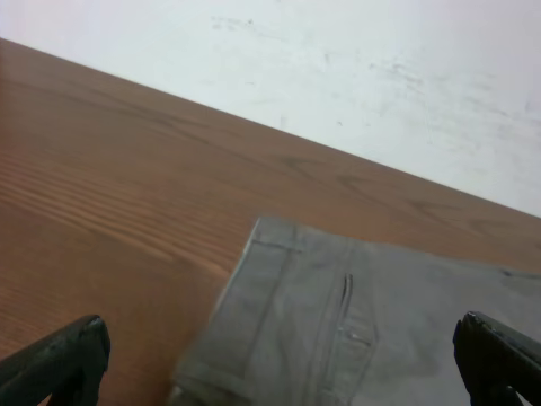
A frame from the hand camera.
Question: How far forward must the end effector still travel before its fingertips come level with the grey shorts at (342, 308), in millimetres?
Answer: Around 181 mm.

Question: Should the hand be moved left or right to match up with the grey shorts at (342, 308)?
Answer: Right.

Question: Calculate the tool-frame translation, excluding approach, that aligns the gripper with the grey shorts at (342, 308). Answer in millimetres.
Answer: Right: 53 mm, then down: 154 mm.

